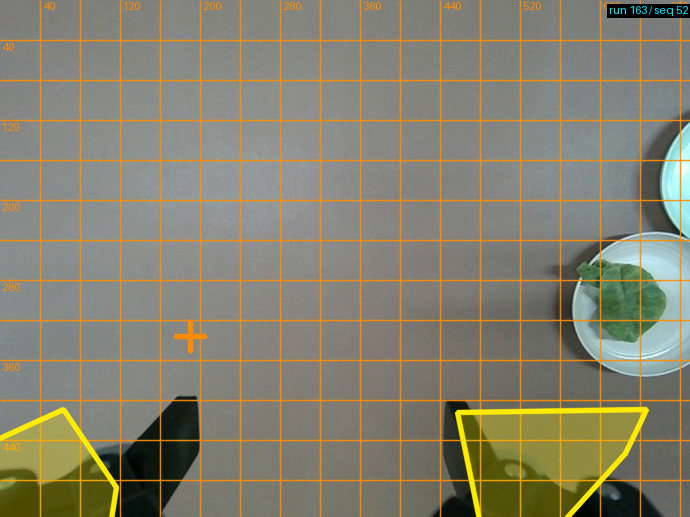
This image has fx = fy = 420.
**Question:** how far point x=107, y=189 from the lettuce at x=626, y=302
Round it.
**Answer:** About 30 in

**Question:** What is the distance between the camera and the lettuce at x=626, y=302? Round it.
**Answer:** About 22 in

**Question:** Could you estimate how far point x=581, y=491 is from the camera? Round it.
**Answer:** About 4 in

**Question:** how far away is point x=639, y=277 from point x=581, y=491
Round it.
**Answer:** About 22 in

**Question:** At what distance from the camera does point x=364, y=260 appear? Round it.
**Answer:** About 24 in

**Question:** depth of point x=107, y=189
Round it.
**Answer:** About 24 in

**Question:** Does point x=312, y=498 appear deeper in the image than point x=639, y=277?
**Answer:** Yes

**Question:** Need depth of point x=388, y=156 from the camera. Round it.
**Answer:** About 23 in

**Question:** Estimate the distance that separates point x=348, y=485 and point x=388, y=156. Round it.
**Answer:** About 20 in

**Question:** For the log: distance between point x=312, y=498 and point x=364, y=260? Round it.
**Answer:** About 15 in

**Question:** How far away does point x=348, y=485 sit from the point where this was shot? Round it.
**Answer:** About 25 in

